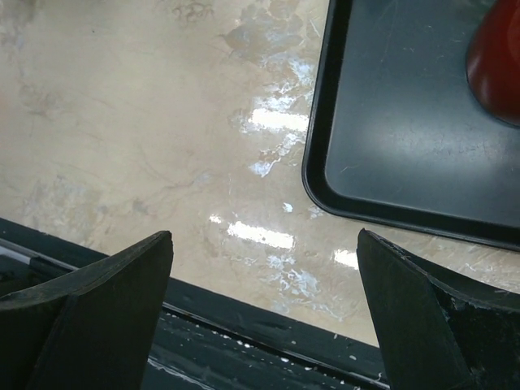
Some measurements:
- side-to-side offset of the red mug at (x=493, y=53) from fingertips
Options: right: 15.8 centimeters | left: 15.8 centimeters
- right: 15.8 centimeters
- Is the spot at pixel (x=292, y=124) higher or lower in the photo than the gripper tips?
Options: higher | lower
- higher
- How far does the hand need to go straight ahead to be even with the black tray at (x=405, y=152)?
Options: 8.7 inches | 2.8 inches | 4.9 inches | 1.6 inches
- 4.9 inches
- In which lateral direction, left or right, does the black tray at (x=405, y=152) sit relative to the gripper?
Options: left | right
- right
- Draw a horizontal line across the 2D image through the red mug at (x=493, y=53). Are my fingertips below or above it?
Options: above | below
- below
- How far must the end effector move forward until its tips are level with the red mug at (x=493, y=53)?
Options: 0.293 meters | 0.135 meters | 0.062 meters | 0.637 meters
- 0.135 meters
